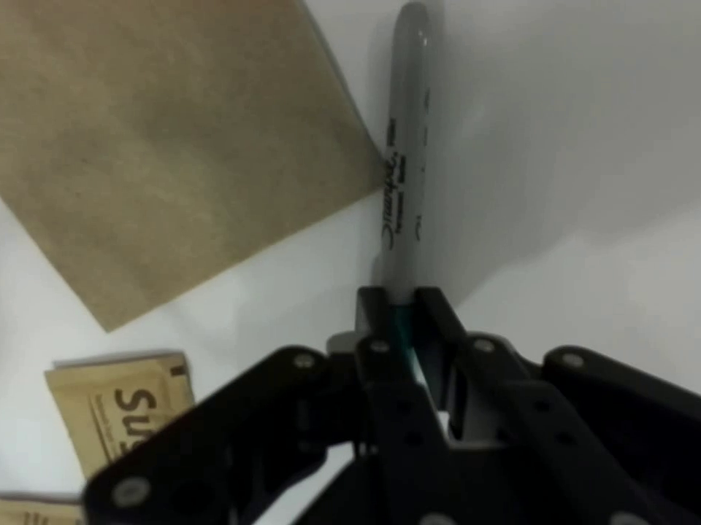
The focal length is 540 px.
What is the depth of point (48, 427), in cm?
19.3
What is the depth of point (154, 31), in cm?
14.9
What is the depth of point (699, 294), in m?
0.178
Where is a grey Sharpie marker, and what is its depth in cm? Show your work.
Location: (409, 97)
Edge pixels: (386, 152), (425, 155)
Size in the image = sqrt((425 - 386)**2 + (155 - 152)**2) = 39 px
Real size ~ 1.2 cm
Depth = focal length * real size / size in the image = 540 * 1.2 / 39 = 16.6 cm
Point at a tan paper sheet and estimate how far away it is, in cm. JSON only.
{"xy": [149, 117], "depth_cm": 15.7}
